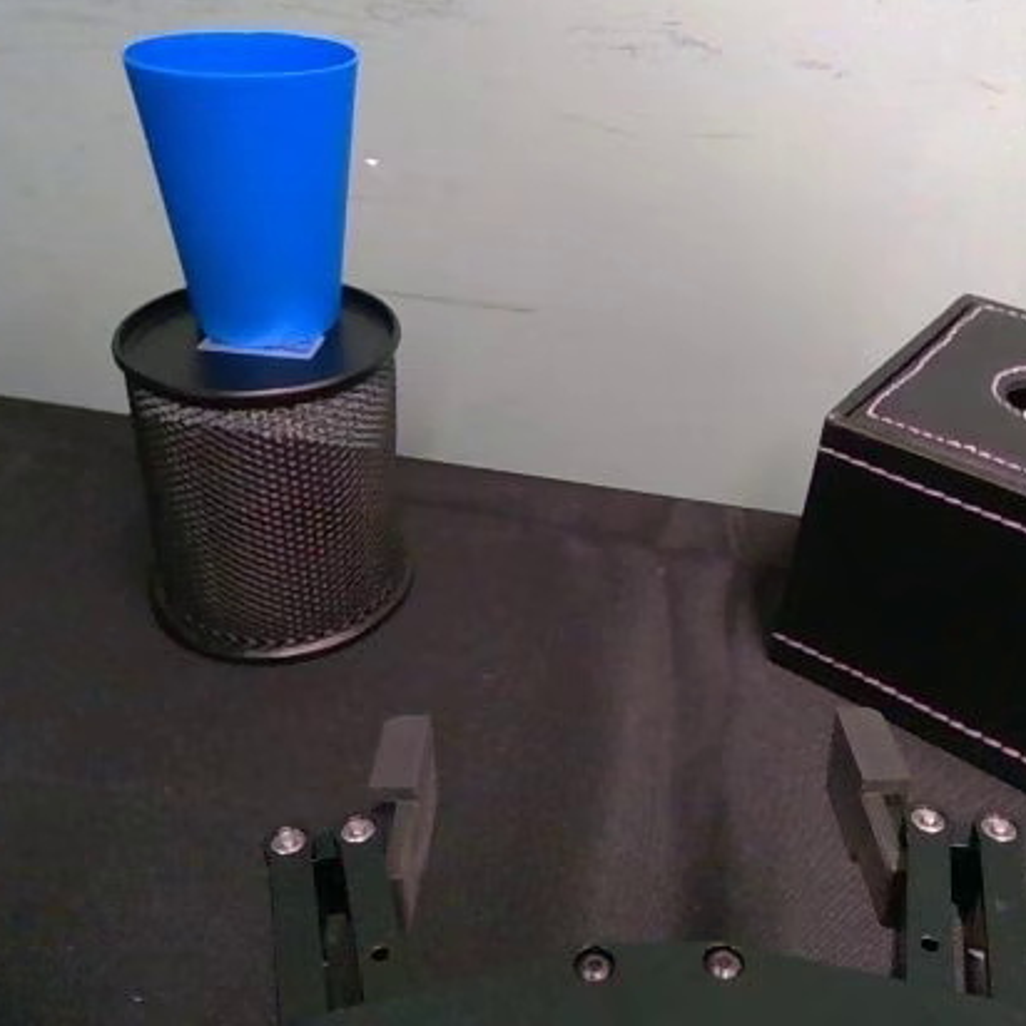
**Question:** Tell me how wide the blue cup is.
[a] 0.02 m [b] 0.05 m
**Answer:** b

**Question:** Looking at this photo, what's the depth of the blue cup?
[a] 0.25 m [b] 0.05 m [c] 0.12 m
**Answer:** a

